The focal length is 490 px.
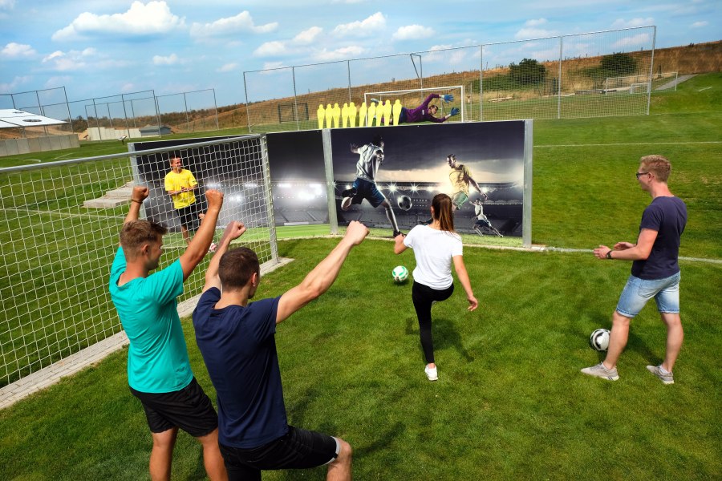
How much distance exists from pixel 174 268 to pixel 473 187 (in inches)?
332

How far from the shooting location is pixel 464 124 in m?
10.7

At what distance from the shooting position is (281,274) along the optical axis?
1040cm

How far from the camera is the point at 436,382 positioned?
5.87 m

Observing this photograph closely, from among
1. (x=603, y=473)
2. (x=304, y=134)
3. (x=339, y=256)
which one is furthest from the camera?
(x=304, y=134)

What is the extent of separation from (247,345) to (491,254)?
28.0 feet

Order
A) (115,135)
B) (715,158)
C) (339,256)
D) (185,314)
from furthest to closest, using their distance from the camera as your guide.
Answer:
(115,135), (715,158), (185,314), (339,256)

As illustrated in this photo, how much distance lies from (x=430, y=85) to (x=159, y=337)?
2885cm

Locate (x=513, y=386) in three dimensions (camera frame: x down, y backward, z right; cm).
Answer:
(171, -573, 179)

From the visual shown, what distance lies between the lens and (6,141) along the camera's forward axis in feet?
117

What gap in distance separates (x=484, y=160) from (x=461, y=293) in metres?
3.53

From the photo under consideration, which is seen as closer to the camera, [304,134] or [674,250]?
[674,250]

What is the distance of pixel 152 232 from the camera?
140 inches

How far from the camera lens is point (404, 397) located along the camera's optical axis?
5.60 meters

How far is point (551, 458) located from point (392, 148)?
27.4 ft

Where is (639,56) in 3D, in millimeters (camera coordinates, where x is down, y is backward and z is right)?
(-9303, -24625, 14087)

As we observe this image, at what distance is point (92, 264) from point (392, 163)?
7721 mm

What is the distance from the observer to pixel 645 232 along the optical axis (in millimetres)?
5020

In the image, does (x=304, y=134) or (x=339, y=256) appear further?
(x=304, y=134)

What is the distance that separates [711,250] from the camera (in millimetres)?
10102

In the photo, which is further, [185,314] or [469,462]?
[185,314]

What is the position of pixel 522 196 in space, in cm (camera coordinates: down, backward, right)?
(-96, -1047, 347)

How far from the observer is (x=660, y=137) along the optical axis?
22.2 metres
